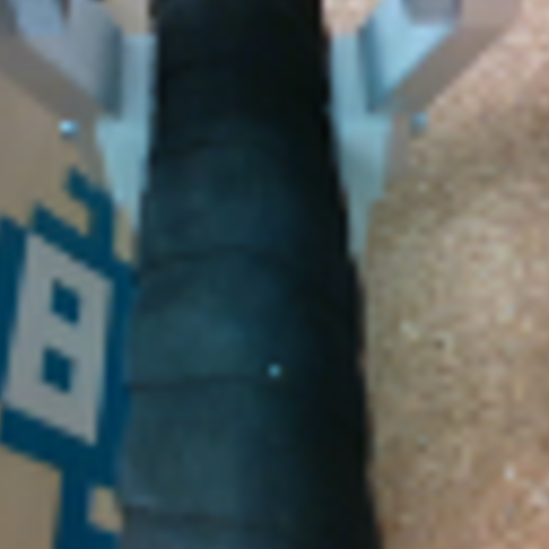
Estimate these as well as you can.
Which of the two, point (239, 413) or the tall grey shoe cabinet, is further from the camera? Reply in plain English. No tall grey shoe cabinet in view, so I can't say.
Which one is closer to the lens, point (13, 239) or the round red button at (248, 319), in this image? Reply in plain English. I'd need a view that shows the round red button, and this one doesn't.
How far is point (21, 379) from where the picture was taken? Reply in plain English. About 0.190 meters.
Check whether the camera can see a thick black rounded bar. Yes
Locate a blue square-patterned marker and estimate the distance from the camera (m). (39, 344), 0.196 meters
